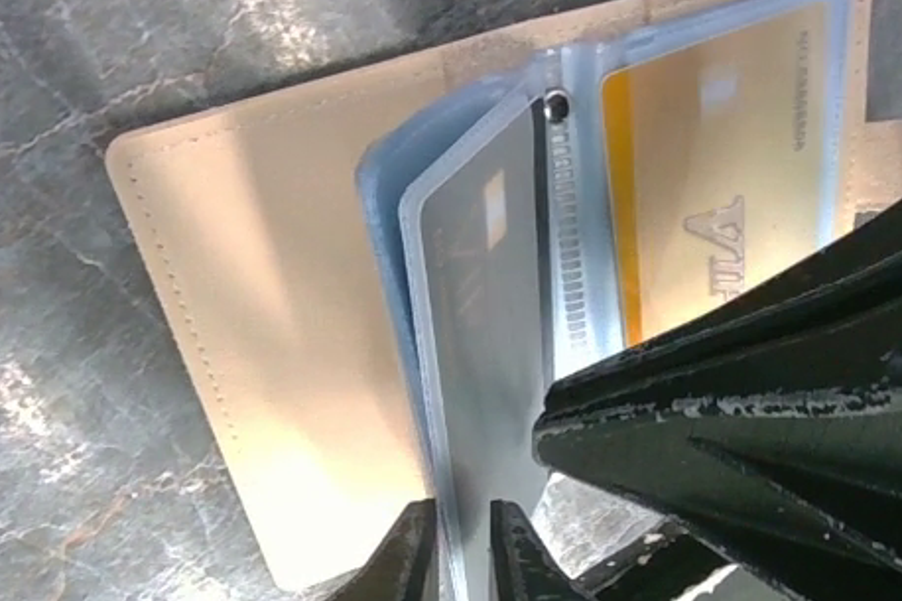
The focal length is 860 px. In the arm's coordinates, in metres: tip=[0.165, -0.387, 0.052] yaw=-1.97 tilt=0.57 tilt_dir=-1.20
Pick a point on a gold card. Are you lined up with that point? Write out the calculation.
Gold card: at (719, 140)
Spot straight below the gripper: (380, 416)
Offset right in the picture ~ 0.074 m
Offset up in the picture ~ 0.054 m
Picture right, in the arm's axes = (cos(yaw), sin(yaw)) = (cos(-1.97), sin(-1.97)) = (-0.389, -0.921)
Picture up, in the arm's axes = (-sin(yaw), cos(yaw)) = (0.921, -0.389)
Move = offset right * picture right + offset up * picture up = 0.074 * (-0.389, -0.921) + 0.054 * (0.921, -0.389) = (0.021, -0.089) m
Target = tip + move = (0.165, -0.387) + (0.021, -0.089) = (0.186, -0.476) m
Distance to move = sqrt(0.021**2 + (-0.089)**2) = 0.091 m
Lined up (within 0.02 m)? 0.091 >= 0.02, so no
